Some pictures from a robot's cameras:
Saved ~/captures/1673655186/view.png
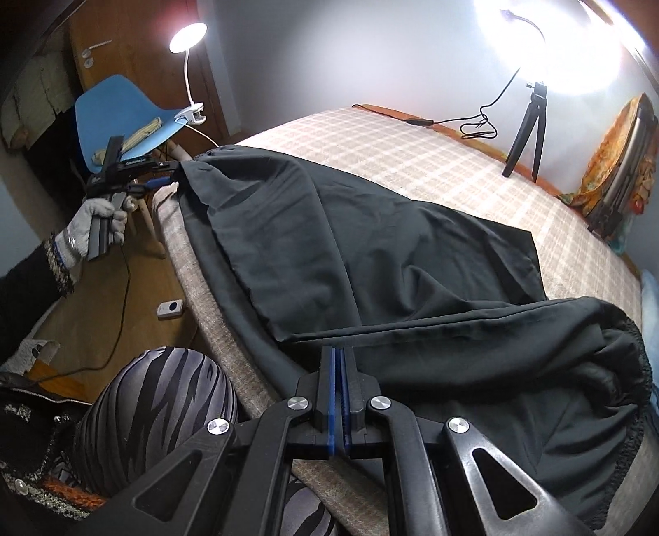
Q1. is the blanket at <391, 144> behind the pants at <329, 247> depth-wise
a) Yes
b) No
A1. a)

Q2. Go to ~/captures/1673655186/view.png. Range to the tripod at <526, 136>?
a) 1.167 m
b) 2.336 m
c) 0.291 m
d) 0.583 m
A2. c)

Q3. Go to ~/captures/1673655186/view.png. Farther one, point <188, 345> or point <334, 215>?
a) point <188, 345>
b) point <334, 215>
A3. a)

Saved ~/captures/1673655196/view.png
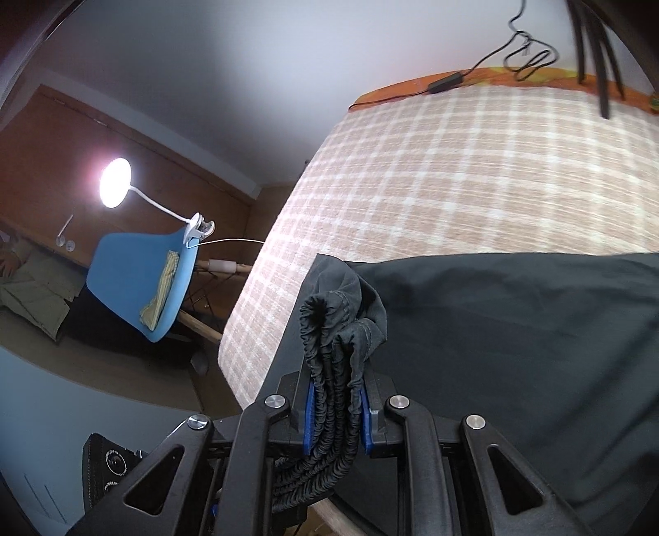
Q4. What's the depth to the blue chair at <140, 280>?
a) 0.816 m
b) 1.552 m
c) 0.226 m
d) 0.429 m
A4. a)

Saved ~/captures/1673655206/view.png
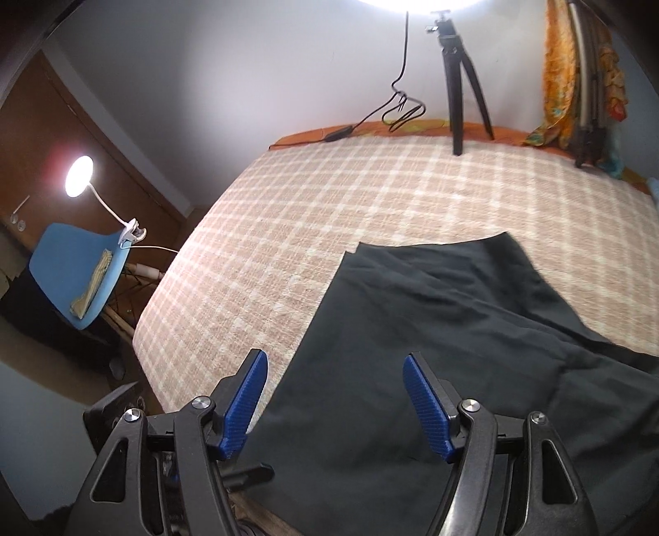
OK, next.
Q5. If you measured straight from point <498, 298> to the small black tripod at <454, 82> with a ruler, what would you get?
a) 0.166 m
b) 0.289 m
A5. b)

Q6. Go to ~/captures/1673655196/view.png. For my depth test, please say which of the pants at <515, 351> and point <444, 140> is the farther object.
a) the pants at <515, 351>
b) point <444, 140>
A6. b)

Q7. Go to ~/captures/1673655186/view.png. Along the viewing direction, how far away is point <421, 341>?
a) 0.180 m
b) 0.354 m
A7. a)

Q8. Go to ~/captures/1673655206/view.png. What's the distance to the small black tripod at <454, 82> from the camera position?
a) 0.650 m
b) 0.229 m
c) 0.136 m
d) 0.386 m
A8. b)

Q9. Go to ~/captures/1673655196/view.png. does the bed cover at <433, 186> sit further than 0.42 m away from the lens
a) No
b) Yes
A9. a)

